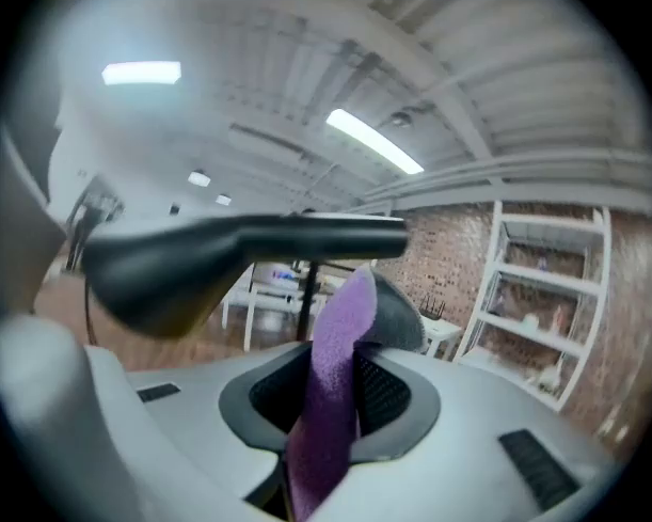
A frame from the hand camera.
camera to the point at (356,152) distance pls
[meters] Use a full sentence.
Relative to the camera, the point at (356,152) sits at a depth of 2.446 meters.
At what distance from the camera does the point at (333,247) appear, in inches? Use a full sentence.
Seen from the camera, the point at (333,247) lies at a depth of 5.4 inches.
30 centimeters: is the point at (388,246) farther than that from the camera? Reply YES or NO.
NO
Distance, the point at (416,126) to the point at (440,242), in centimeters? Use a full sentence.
Going straight from the point at (416,126) to the point at (440,242) covers 160.2 centimeters.
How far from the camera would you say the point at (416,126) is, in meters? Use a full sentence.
The point at (416,126) has a depth from the camera of 1.453 meters.
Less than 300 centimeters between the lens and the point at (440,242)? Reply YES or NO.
YES
